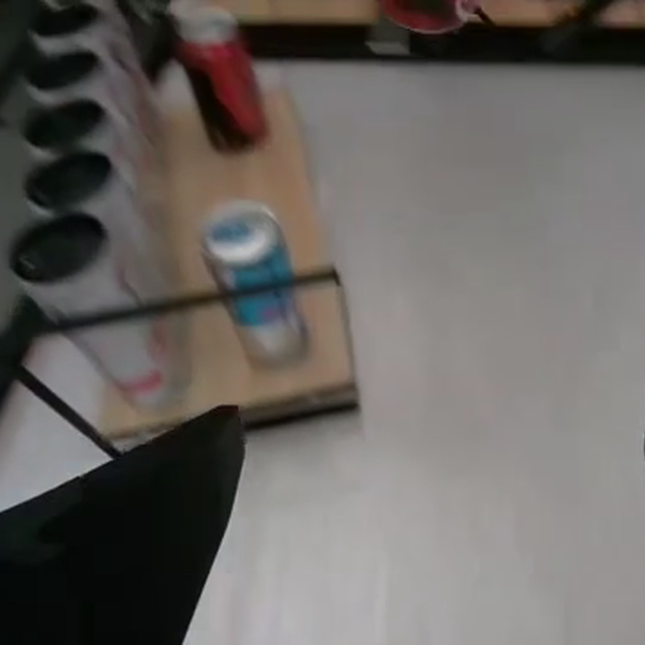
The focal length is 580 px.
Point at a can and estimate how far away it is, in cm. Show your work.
Location: (212, 52)
Endpoints: (192, 87), (251, 65)
Size in pixels = sqrt((251 - 192)**2 + (87 - 65)**2) = 63 px
True size ~ 6.0 cm
Depth = focal length * true size / size in pixels = 580 * 6.0 / 63 = 55.2 cm
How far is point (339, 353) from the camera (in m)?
0.465
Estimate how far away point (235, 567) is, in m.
0.418
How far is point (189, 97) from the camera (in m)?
0.724
